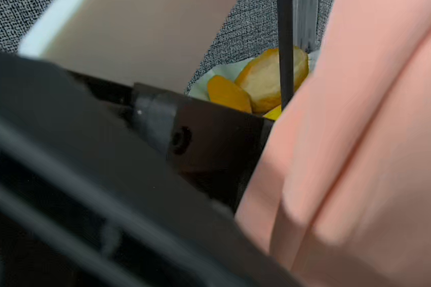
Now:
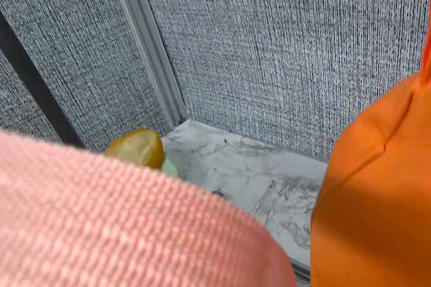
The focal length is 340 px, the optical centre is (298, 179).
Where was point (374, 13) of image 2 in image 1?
out of view
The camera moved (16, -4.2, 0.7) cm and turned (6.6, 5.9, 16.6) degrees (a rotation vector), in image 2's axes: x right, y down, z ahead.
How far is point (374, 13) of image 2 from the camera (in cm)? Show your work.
Same point in image 1: out of view, so can't triangulate
Depth ≈ 48.2 cm
